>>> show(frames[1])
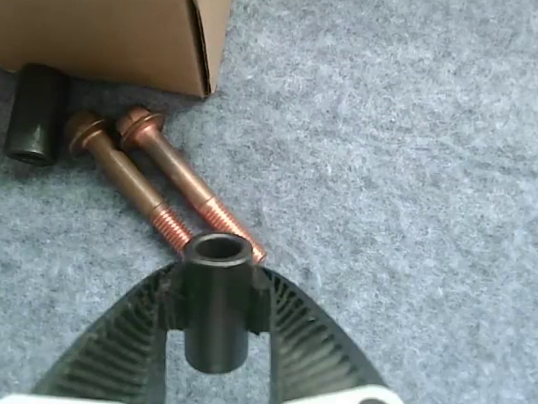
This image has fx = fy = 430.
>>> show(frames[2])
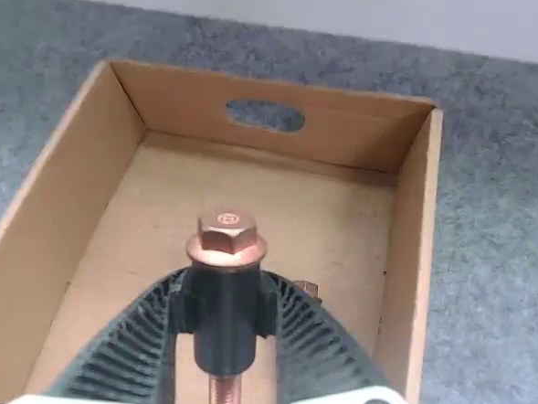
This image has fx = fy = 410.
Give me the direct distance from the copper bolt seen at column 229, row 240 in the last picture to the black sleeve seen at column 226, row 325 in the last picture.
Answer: 1.0 inches.
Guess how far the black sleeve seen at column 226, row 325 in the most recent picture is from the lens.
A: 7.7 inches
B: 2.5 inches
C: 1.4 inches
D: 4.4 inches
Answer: D
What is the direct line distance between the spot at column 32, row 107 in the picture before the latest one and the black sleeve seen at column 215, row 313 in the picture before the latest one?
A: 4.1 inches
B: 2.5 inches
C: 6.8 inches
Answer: A
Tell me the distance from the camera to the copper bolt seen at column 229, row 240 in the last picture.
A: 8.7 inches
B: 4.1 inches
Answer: B
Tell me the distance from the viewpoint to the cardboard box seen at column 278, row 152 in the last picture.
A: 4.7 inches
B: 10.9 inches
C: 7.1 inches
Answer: B
